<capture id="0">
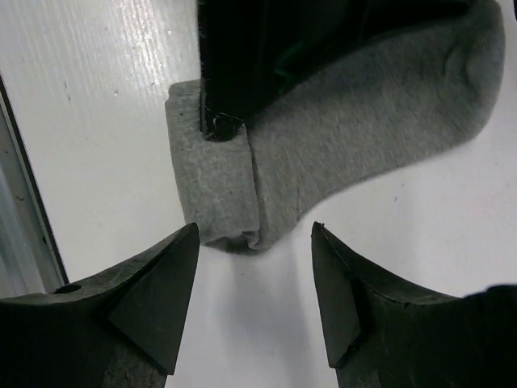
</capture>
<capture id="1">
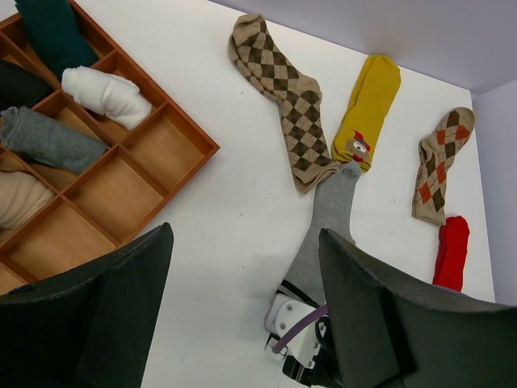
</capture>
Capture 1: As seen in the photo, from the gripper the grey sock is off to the left.
